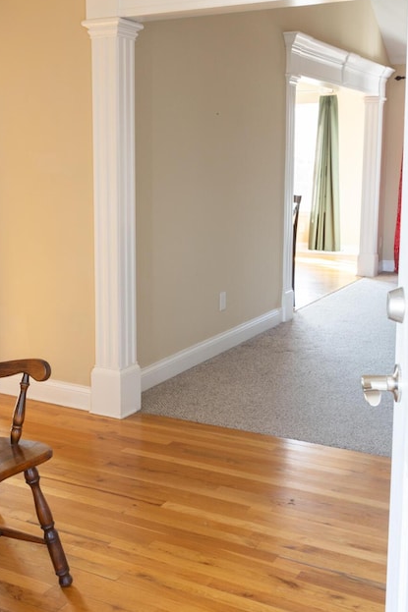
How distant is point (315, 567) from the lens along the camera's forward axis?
8.44 ft

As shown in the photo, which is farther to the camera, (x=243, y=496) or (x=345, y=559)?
(x=243, y=496)

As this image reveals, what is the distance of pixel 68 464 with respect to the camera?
11.0 ft

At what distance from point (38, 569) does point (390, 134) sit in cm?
780

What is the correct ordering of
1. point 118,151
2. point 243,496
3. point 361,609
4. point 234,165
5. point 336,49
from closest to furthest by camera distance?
point 361,609, point 243,496, point 118,151, point 234,165, point 336,49

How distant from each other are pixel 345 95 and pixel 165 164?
668cm

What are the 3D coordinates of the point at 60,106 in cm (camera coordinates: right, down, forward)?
(-76, -105, 387)

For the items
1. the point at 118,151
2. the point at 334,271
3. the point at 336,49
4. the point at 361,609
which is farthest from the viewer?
the point at 334,271

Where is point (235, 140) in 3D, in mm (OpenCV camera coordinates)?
(220, -1156, 5164)

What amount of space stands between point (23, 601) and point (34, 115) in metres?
2.55

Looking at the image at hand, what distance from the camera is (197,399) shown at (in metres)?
4.26

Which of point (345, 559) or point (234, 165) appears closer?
point (345, 559)

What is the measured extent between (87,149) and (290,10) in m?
2.85

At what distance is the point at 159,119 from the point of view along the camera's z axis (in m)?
4.23

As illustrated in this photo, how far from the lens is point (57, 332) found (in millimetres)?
4096

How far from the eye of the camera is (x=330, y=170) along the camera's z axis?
9.90 m

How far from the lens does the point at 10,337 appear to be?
4.26 metres

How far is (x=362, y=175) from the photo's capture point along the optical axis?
30.1ft

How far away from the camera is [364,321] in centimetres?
630

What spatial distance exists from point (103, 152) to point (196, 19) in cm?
136

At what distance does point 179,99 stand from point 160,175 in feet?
1.63

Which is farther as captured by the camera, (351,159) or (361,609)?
(351,159)

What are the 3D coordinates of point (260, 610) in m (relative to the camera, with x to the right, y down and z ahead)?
(0.17, 0.93, 2.33)
